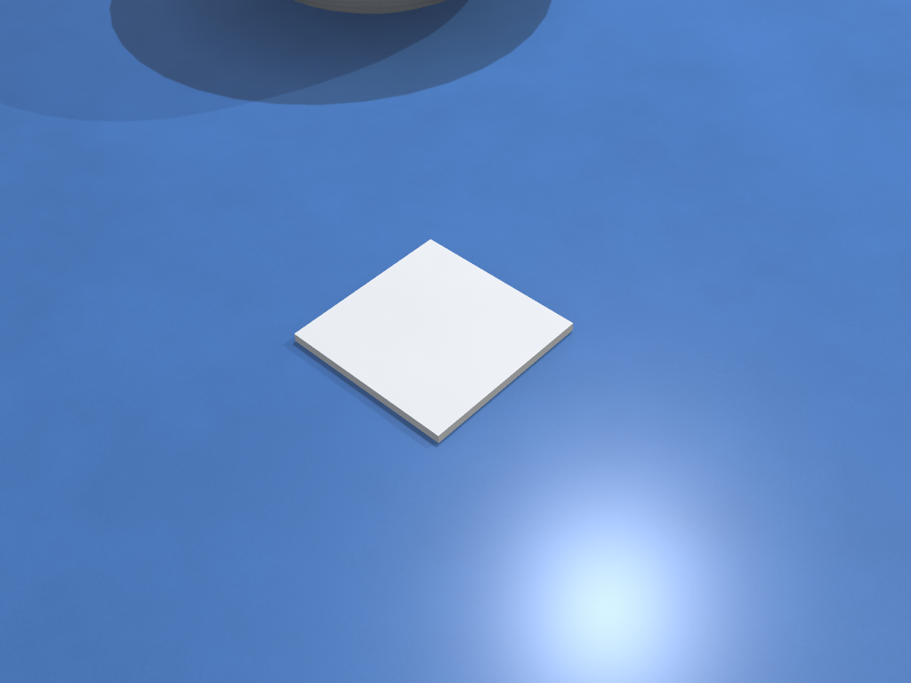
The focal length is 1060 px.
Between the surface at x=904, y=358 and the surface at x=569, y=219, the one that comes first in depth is the surface at x=904, y=358.
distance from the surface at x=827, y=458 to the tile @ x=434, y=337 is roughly 12 cm
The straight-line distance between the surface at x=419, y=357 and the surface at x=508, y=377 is 3 cm.
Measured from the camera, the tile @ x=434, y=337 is 32 cm away.
